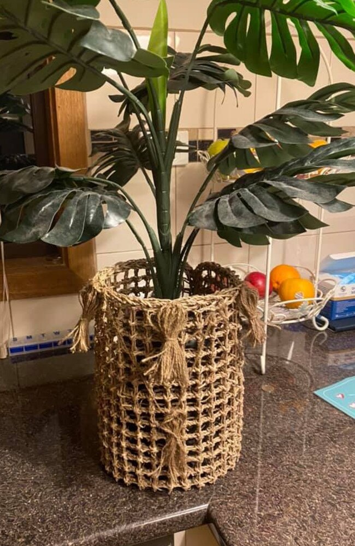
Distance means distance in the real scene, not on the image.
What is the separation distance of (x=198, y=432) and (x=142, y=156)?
519 mm

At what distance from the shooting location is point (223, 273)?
0.83 meters

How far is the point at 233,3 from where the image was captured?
0.70m

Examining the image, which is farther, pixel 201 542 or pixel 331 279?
pixel 331 279

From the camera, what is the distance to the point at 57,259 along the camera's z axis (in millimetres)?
1219

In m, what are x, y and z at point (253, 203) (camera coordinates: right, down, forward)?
(0.10, -0.09, 0.62)

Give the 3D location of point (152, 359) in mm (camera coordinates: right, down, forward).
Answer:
(-35, 120, 684)

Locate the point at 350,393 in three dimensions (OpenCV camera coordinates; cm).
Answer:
(35, 25, 101)

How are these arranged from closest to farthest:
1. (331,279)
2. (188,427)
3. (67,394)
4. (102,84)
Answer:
(102,84) < (188,427) < (67,394) < (331,279)

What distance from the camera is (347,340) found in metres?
1.25

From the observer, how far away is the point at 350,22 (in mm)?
668

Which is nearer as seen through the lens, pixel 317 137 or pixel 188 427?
pixel 188 427

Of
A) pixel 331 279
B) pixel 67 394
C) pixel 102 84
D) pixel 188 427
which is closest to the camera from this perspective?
pixel 102 84

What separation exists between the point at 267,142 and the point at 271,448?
51 cm

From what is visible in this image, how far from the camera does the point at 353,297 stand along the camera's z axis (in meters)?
1.33

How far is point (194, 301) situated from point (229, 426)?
233 millimetres

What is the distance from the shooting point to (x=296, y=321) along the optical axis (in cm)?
115

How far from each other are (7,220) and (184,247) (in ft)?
0.86

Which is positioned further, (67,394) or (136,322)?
(67,394)

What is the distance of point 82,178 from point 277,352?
0.70 m

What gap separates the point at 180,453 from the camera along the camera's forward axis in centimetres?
72

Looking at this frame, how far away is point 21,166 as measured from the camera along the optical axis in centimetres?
114

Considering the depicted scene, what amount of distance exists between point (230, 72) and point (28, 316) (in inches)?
28.5
